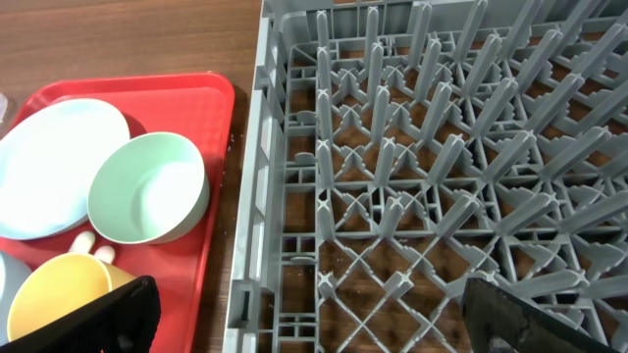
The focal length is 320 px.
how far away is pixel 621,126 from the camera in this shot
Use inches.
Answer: 13.0 in
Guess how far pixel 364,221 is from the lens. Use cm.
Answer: 31.1 cm
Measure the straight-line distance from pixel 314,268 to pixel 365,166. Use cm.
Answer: 11.4 cm
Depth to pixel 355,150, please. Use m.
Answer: 0.339 m
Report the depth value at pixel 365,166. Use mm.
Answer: 328 mm
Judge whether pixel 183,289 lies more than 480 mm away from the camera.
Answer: No
